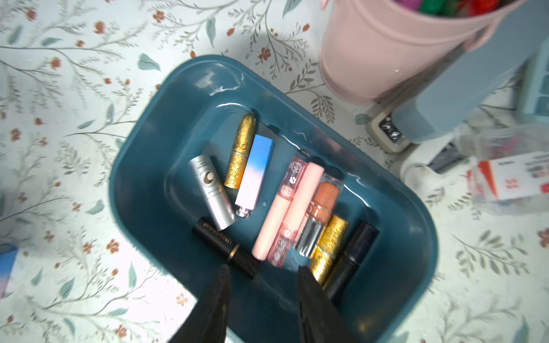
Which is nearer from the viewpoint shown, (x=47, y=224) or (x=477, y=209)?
(x=477, y=209)

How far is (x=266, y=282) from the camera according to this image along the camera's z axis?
20.9cm

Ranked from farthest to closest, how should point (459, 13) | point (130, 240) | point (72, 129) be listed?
point (72, 129), point (130, 240), point (459, 13)

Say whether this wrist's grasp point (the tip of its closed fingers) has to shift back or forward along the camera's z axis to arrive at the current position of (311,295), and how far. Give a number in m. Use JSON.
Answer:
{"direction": "back", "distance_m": 0.022}

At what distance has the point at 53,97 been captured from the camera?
0.817 feet

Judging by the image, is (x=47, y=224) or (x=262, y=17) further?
(x=47, y=224)

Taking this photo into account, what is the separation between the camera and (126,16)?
23.6 cm

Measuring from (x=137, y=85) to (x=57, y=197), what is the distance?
0.562 feet

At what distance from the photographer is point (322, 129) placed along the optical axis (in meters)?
0.141

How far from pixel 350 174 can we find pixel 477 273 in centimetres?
15.4

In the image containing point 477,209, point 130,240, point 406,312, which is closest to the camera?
point 406,312

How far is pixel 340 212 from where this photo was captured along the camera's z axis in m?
0.199

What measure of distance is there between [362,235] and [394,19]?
15.6 centimetres

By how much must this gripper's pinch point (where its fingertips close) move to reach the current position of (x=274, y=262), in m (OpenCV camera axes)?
(0.007, 0.038, 0.099)

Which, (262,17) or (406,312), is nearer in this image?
(406,312)

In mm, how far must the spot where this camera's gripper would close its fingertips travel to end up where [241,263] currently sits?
111

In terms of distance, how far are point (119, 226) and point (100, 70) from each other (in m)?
0.196

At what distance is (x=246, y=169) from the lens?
0.195 m

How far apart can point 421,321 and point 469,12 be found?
0.242m

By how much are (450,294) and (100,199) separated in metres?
0.399

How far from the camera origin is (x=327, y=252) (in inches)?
7.29

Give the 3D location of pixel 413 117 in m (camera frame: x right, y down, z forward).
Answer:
(0.107, -0.035, 0.141)

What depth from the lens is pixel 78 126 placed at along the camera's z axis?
24.4 cm

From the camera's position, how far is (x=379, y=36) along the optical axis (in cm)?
11.1

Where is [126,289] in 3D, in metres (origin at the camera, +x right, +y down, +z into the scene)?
(-0.170, 0.138, 0.234)

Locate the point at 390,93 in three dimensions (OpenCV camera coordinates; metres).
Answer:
(0.117, -0.066, 0.182)

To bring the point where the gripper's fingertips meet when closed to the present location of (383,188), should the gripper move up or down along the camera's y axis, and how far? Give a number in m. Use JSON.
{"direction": "up", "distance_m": 0.036}
